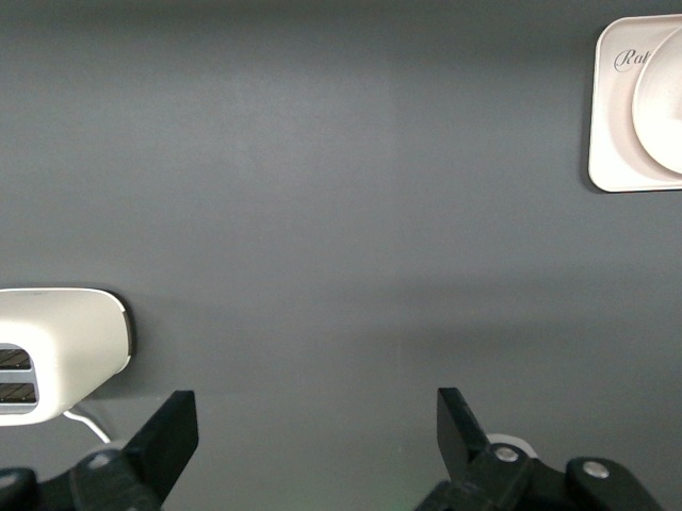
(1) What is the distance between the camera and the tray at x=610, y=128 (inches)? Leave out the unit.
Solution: 21.9
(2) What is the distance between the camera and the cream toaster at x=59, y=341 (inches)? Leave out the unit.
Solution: 18.6
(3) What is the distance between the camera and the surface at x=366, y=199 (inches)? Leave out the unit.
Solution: 23.0
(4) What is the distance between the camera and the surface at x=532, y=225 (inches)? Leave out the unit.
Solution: 23.0
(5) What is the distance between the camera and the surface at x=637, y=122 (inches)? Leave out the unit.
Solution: 21.8
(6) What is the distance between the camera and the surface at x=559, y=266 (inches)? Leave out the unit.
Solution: 23.4
